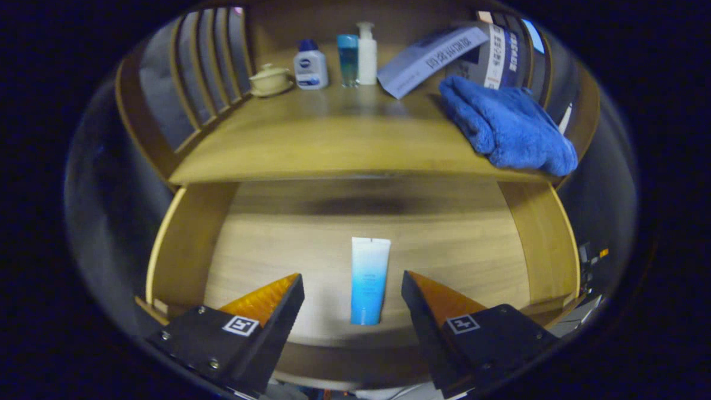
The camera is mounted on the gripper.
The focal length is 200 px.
Prompt: Any idea how far the countertop at (327,142) is from the tube at (369,280)?
Response: 17 cm

Prompt: Any idea how far the surface at (460,242) is from the surface at (510,144)?
Response: 17 cm

Prompt: Any idea how far the surface at (443,335) is from the surface at (454,89)?
Response: 31 cm

Prompt: Any idea how far the surface at (266,225) is from the surface at (405,331)?
Response: 24 cm

Prompt: whether the surface at (460,242) is farther from the viewer than the countertop at (327,142)
Response: yep

Prompt: Please verify whether the lens is less than 3.2 cm from the surface at (443,335).
Response: nope

